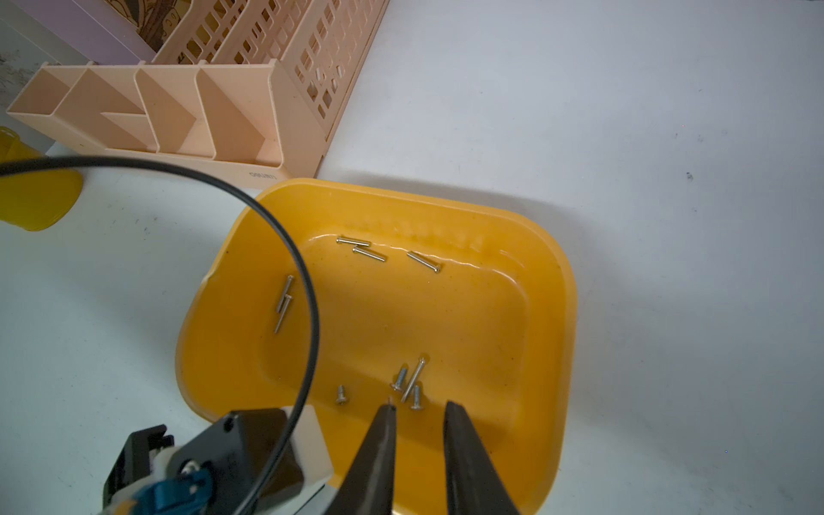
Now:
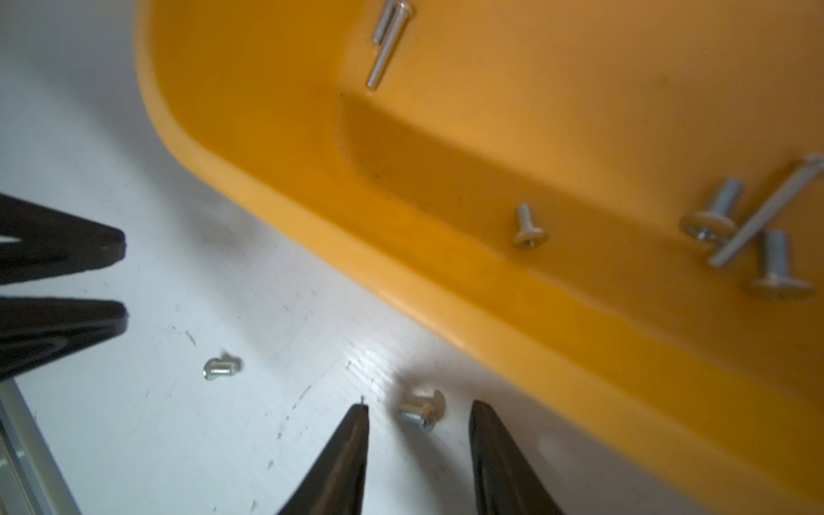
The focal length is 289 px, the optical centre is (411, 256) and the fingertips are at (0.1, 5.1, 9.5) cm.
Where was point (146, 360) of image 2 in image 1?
out of view
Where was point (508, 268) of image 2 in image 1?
[336, 415]
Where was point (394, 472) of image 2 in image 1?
out of view
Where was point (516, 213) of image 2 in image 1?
[337, 389]
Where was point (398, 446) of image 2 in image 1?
out of view
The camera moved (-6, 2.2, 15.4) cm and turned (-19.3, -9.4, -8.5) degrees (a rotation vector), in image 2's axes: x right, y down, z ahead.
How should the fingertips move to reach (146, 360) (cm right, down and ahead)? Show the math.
Same point in image 1: out of view, so can't triangulate
Depth ≈ 14.9 cm
Right of the camera ≈ -13.7 cm
Down from the camera ≈ 5.0 cm
Offset = (right, down, depth) - fingertips = (-13.7, 5.0, 14.9) - (0.1, 5.1, 9.5) = (-13.8, -0.1, 5.4) cm
Between the fingers? no
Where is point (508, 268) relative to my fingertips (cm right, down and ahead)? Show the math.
Same point in image 1: (336, 415)
Lens distortion: small
Without the rotation = (336, 415) rotated by (19.3, 9.4, 8.5) degrees = (378, 294)
Parallax in x = 378 - 508 = -130 px
Pixels from centre = 378 - 411 = -33 px
Depth = (focal length * move right - pixels from centre * move ahead) / parallax = (289 * (-6) - (-33) * 15.4) / (-130) = (-1734 - (-508.2)) / (-130) = -1225.8 / (-130) = 9.4 cm
Right of the camera = (x - centre x) * depth / focal length = (508 - 411) * 9.4 / 289 = 3.2 cm
Down from the camera = (y - centre y) * depth / focal length = (268 - 256) * 9.4 / 289 = 0.4 cm
Offset = (right, down, depth) - fingertips = (3.2, 0.4, 9.4) - (0.1, 5.1, 9.5) = (3.1, -4.7, -0.1) cm
Between the fingers? no
